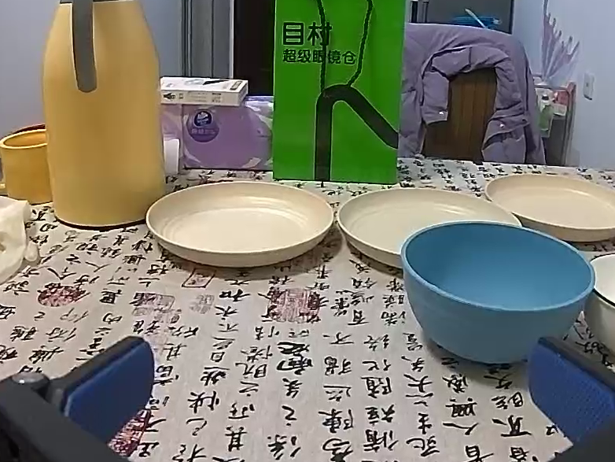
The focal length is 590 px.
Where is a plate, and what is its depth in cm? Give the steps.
Position in the image: (225, 222)
Edges: (147, 224), (331, 224)
Apparent size = 331 − 147 = 184 px
Real size ≈ 20.2 cm
Depth = focal length × real size ÷ apparent size = 590 × 20.2 ÷ 184 = 64.8 cm
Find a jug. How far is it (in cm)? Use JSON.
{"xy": [102, 101], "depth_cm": 59.3}
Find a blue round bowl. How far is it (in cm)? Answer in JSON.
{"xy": [522, 275], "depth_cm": 49.1}
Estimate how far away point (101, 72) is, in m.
0.581
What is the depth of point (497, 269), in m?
0.501
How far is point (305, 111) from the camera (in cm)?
80.4
